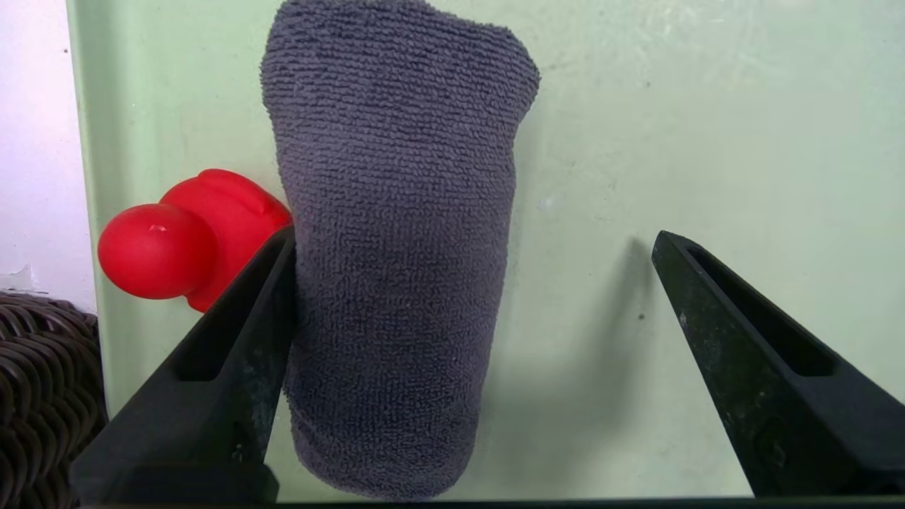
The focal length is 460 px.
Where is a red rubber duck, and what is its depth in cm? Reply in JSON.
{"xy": [180, 242], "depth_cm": 12.1}
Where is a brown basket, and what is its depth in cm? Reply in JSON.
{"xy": [51, 380], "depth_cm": 14.4}
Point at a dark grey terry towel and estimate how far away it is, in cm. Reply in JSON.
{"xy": [400, 83], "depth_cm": 8.4}
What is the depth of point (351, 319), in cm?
9.5
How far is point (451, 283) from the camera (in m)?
0.096
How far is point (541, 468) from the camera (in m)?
0.154
